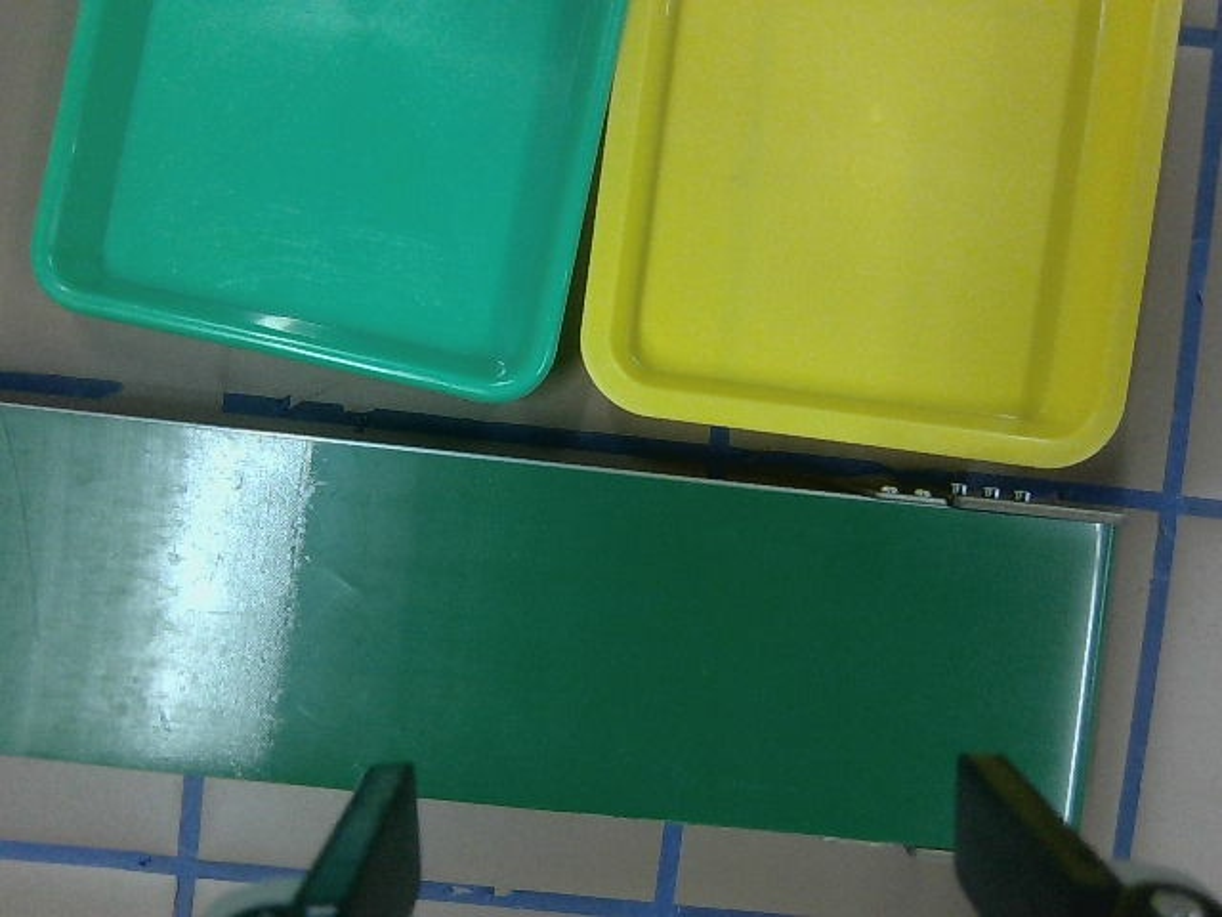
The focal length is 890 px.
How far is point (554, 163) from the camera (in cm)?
43.1
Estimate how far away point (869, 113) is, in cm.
44.0
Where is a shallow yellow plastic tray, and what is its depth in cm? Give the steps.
Location: (875, 209)
Edges: (605, 166), (1148, 239)
Size in the image = sqrt((1148 - 605)^2 + (239 - 166)^2) = 548 px
Physical size ≈ 25.9 cm
Depth = focal length * physical size / size in the image = 890 * 25.9 / 548 = 42.1 cm
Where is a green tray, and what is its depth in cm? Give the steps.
Location: (346, 186)
Edges: (64, 99), (584, 206)
Size in the image = sqrt((584 - 64)^2 + (206 - 99)^2) = 531 px
Physical size ≈ 24.7 cm
Depth = focal length * physical size / size in the image = 890 * 24.7 / 531 = 41.4 cm
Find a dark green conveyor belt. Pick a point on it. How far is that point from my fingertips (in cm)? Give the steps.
Where the fingertips would meet: at (680, 778), depth ≈ 16.0 cm
Dark green conveyor belt: at (264, 606), depth ≈ 37.7 cm
Ahead = object depth - fingertip depth = 37.7 - 16.0 = 21.7 cm
Right of the fingertips ≈ -16.0 cm
Down from the fingertips ≈ 0.5 cm
Distance = sqrt(ahead^2 + right^2 + down^2) = sqrt(21.7^2 + (-16.0)^2 + 0.5^2) = 27.0 cm
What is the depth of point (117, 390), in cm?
43.9
